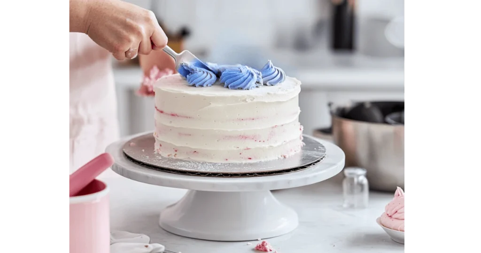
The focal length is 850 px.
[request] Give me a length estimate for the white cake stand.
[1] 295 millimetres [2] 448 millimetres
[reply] 1
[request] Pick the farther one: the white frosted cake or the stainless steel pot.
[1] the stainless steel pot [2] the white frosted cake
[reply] 1
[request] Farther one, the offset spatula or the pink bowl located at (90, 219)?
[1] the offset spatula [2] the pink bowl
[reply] 1
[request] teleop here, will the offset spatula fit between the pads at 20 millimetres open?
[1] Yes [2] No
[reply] 2
